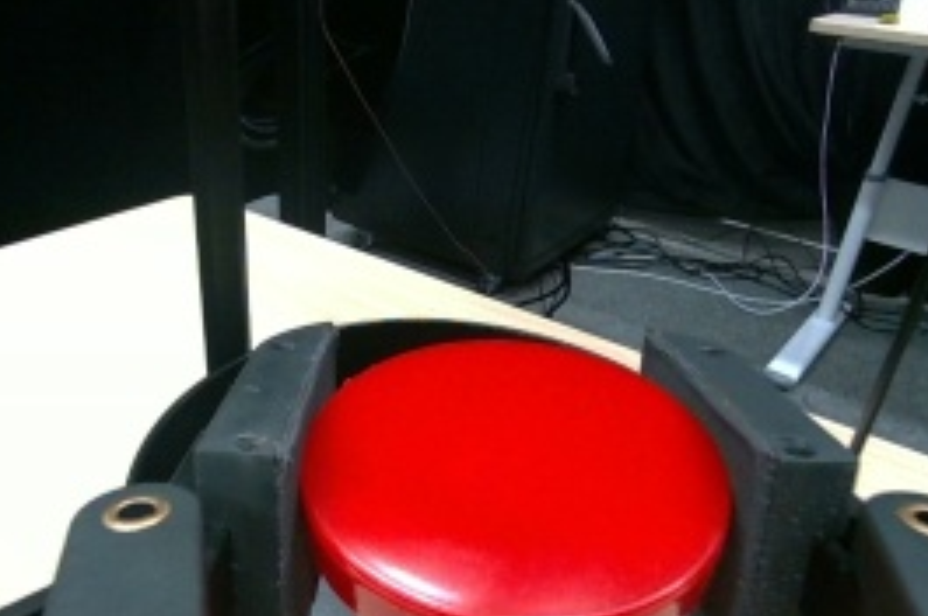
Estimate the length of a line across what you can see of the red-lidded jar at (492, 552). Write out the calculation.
True size ≈ 3.6 cm
Opposite edges: (312, 541), (714, 566)
Apparent size = √((714 - 312)² + (566 - 541)²) = 403 px
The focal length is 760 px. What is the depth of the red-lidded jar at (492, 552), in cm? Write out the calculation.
Depth = focal length × true size / apparent size = 760 × 3.6 / 403 = 6.8 cm
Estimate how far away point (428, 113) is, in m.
1.723
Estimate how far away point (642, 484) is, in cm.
7.5
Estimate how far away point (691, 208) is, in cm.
217.2
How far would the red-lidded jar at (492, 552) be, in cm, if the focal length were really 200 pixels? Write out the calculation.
Depth = focal length × true size / apparent size = 200 × 3.6 / 403 = 1.8 cm
